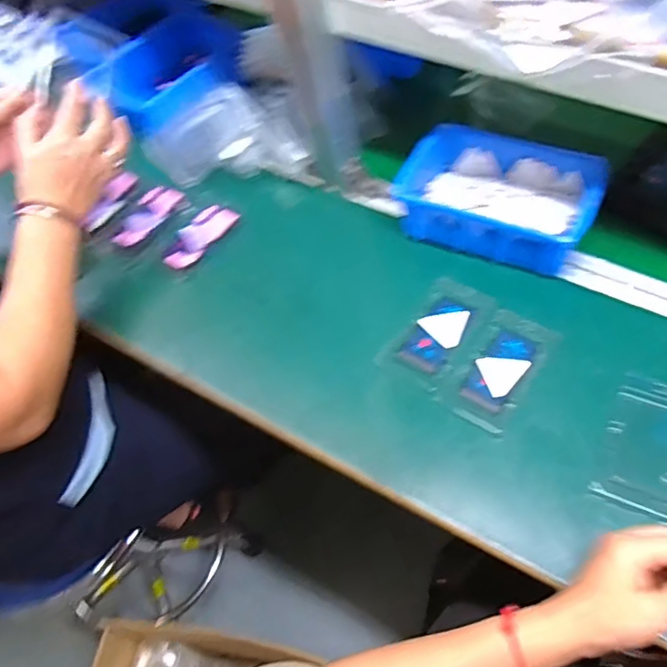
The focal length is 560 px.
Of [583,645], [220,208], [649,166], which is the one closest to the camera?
[583,645]

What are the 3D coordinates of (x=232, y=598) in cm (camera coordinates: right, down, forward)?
(-19.3, 52.7, 109.3)

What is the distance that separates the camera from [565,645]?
1.146 ft

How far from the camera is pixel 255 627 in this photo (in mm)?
1079

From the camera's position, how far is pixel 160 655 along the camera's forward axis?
0.859 metres

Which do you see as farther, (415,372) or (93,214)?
(93,214)

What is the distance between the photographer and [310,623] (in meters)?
1.116

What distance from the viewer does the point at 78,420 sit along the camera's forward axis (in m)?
0.739

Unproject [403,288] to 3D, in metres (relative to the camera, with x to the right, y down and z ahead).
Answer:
(0.080, -0.046, 0.620)

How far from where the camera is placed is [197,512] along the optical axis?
110.6 centimetres

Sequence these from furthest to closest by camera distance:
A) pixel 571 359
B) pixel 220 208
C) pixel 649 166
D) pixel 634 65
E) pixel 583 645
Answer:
1. pixel 220 208
2. pixel 649 166
3. pixel 571 359
4. pixel 634 65
5. pixel 583 645

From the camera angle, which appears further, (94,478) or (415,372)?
(94,478)

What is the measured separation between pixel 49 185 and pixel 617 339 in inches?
23.60

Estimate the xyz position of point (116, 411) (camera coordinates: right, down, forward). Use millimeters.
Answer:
(-275, 106, 768)

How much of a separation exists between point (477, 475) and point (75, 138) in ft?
1.799

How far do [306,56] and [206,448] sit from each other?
1.775 feet

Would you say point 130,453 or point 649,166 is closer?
point 649,166

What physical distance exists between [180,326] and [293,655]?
1.562 ft

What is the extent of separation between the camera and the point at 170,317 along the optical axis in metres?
0.670

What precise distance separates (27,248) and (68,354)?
0.111 metres

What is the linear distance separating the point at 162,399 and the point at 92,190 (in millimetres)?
279

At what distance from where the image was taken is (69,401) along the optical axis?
0.766 metres

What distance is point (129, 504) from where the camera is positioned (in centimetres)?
79.0
